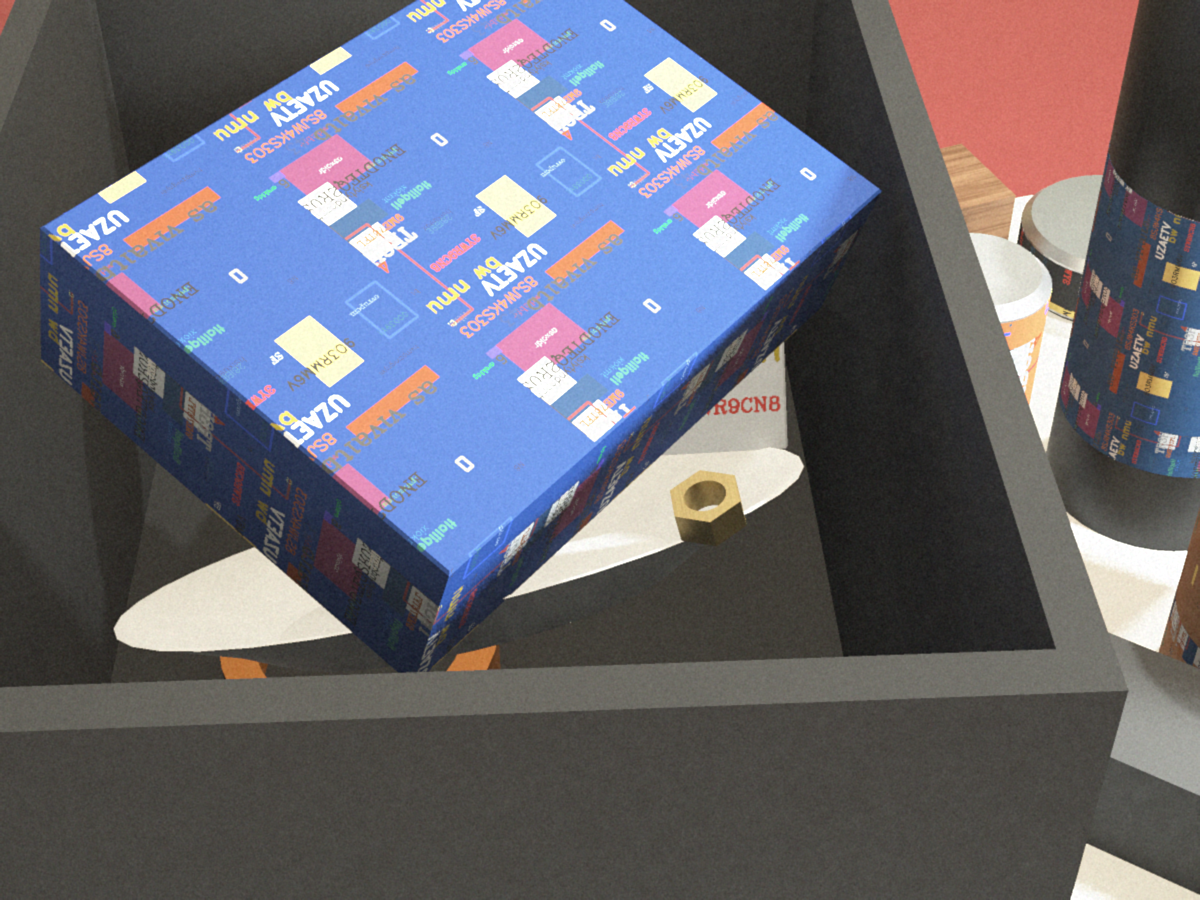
range to the box located at (445, 296) ... 48.9 cm
the point at (1102, 23) depth beyond the nut located at (705, 495) ... 224.8 cm
the point at (977, 646) depth (from camera) ... 47.4 cm
lens-to-point at (746, 446) distance ... 65.2 cm
